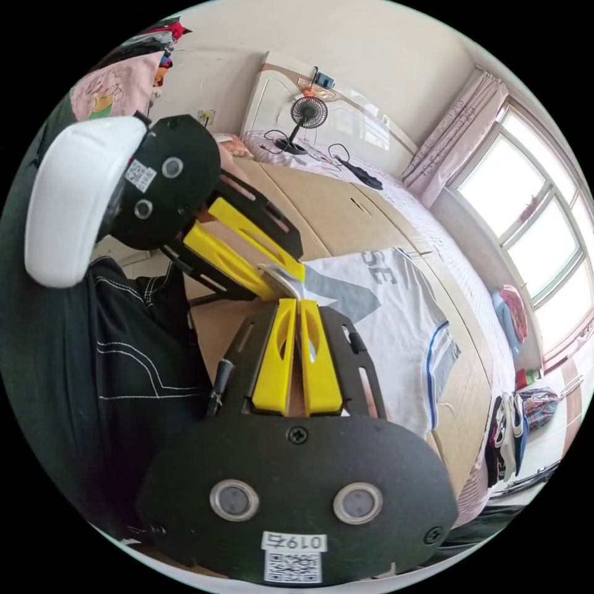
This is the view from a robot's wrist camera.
How much distance separates the camera from the surface at 357,168?
Options: 701mm | 1492mm
1492mm

Quick check: how far is the surface at 384,314 from the surface at 357,168?
Options: 757mm | 1189mm | 1869mm
1869mm

500mm — is the surface at 335,209 closer than that to the camera?
Options: No | Yes
No

